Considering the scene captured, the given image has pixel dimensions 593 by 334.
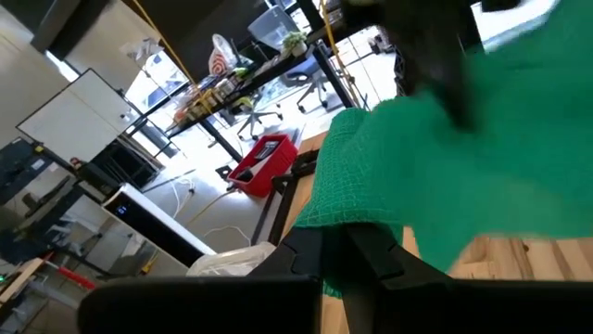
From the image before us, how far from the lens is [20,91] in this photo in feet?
11.81

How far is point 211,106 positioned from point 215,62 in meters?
1.21

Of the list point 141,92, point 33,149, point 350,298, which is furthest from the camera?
point 141,92

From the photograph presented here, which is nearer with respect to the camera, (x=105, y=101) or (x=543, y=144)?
(x=543, y=144)

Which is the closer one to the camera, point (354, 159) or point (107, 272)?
point (354, 159)

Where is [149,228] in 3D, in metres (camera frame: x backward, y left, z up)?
(-1.516, 0.761, -0.298)

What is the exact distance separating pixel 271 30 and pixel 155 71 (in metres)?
1.67

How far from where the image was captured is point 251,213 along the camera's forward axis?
2607mm

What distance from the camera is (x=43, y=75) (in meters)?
3.77

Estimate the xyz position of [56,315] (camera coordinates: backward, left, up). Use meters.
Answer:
(-2.908, 2.376, -1.429)

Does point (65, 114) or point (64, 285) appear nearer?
point (64, 285)

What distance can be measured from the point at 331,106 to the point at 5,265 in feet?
11.28

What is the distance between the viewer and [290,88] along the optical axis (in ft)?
11.43

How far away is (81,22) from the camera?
3476 mm

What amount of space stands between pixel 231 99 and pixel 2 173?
2.13 meters

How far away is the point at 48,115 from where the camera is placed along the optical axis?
12.045 ft

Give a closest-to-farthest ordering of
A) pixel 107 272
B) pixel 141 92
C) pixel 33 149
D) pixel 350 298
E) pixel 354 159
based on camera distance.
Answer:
pixel 350 298, pixel 354 159, pixel 33 149, pixel 107 272, pixel 141 92

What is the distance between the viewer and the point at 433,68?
0.511 feet

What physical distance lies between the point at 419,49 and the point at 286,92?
3.45 m

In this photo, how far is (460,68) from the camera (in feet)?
0.49

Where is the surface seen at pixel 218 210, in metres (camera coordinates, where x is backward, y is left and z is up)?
(-3.046, 0.822, -0.406)

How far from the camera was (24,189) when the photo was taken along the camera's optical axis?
9.319ft

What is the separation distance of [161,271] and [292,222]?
261.8 cm
